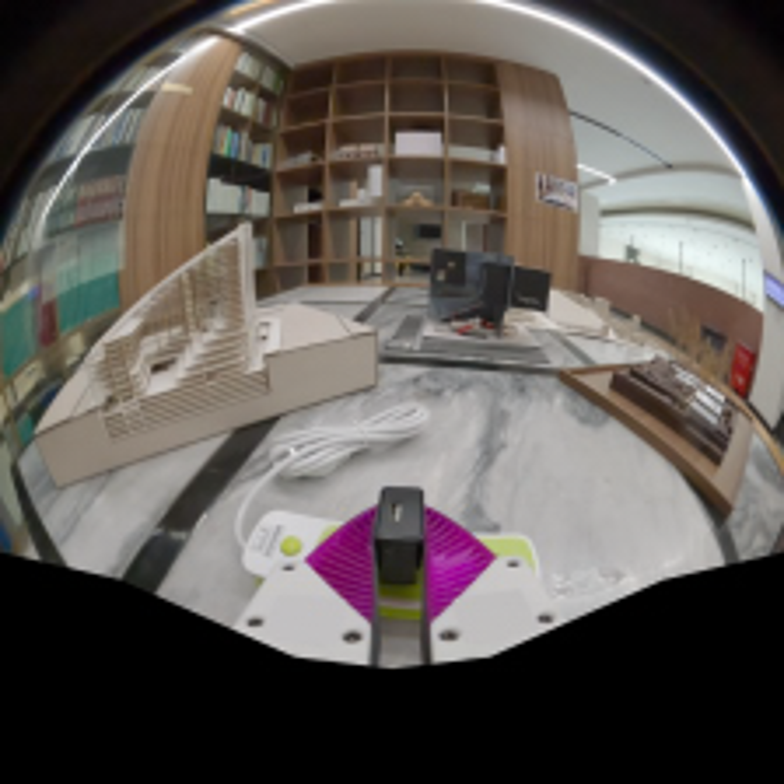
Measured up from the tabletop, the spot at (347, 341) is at 8.1 cm.
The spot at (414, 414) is 3.0 cm above the tabletop.
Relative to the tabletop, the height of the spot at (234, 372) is 7.5 cm.
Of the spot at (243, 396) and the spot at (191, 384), the spot at (243, 396) is lower.
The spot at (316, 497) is 0.0 cm above the tabletop.
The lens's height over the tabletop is 20.6 cm.
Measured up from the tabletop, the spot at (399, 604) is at 2.9 cm.
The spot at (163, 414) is 5.0 cm above the tabletop.
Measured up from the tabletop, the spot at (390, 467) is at 0.0 cm.
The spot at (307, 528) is 3.0 cm above the tabletop.
